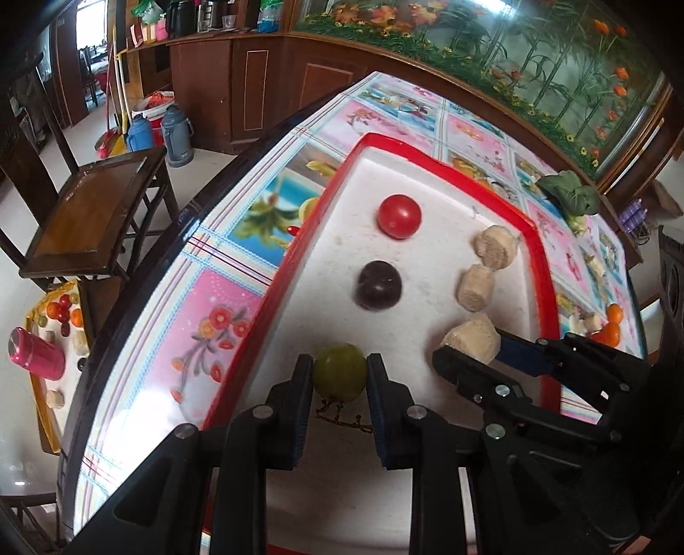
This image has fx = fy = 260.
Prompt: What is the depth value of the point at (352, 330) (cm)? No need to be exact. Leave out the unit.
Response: 15

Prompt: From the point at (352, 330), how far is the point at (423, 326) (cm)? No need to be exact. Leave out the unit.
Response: 5

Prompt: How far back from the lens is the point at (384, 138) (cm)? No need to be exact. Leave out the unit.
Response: 20

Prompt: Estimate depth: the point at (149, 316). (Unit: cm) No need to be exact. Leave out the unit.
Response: 11

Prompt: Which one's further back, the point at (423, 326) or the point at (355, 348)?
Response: point at (423, 326)

